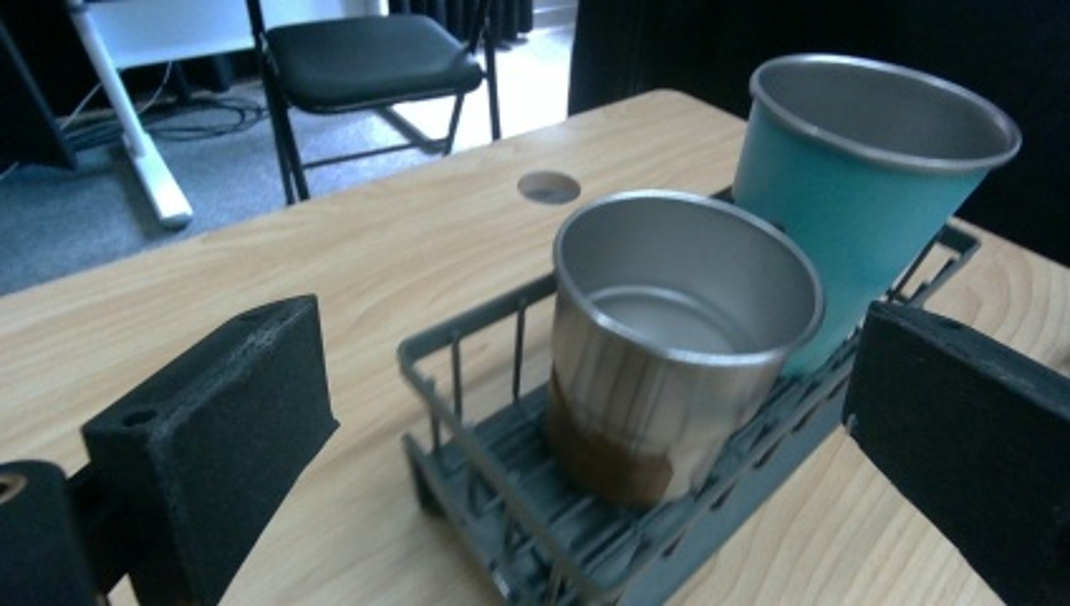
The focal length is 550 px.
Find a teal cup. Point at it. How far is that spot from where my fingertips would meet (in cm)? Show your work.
Where the fingertips would meet: at (581, 339), depth ≈ 11.4 cm
Teal cup: at (929, 142), depth ≈ 20.5 cm
Forward = object depth - fingertip depth = 20.5 - 11.4 = 9.1 cm
Right of the fingertips ≈ 14.0 cm
Down from the fingertips ≈ -6.8 cm
Distance = √(forward² + right² + down²) = √(9.1² + 14.0² + (-6.8)²) = 18.0 cm
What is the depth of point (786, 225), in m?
0.190
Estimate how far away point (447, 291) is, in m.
0.337
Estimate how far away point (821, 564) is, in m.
0.230
